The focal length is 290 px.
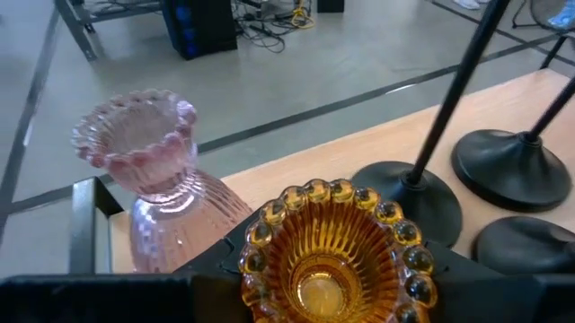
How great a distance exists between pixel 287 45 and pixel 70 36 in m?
2.01

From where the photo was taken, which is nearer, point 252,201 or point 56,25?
point 252,201

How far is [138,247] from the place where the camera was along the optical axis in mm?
129

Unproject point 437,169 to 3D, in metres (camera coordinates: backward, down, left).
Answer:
(-0.200, 0.003, -0.102)

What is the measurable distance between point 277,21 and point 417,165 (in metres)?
2.99

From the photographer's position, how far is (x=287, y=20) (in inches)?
110.54

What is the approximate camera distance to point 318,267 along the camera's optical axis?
7.3 centimetres

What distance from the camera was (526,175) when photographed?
17.3cm

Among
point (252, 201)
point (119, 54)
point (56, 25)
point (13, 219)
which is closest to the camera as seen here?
point (252, 201)

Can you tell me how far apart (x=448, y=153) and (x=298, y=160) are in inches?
4.28

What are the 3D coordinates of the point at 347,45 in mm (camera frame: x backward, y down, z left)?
(-2449, -1006, -483)

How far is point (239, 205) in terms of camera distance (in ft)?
0.49

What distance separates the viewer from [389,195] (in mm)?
161

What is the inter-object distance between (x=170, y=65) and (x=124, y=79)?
13.64 inches

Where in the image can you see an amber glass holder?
(328, 261)

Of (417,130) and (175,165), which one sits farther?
(417,130)

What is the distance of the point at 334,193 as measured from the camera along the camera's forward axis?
0.237 feet

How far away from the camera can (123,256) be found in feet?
0.54
